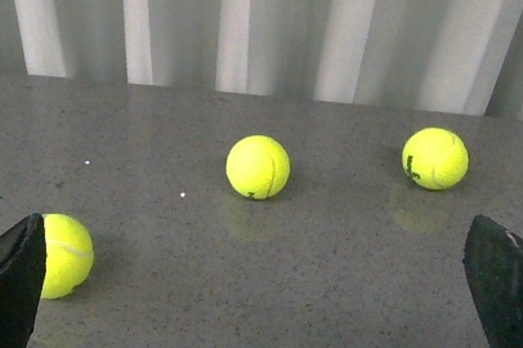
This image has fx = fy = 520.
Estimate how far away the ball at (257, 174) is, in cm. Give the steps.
Real span: about 6.6 cm
Opposite edges: (257, 135), (257, 199)
Span in pixels = 199 - 135 = 64 px
Depth = focal length * real span / span in pixels = 520 * 6.6 / 64 = 53.6 cm
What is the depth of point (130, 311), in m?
0.420
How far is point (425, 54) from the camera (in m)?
0.715
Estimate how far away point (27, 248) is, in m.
0.090
